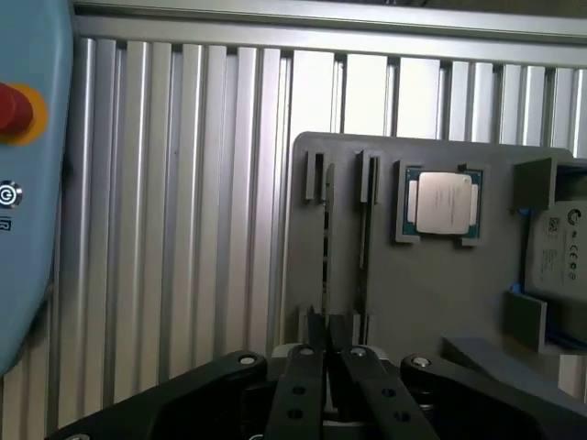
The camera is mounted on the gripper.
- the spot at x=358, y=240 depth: 26.0 cm
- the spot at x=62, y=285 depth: 26.2 cm
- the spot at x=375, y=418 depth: 7.4 cm
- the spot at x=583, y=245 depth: 21.0 cm
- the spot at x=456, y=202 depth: 24.7 cm
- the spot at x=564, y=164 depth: 22.4 cm
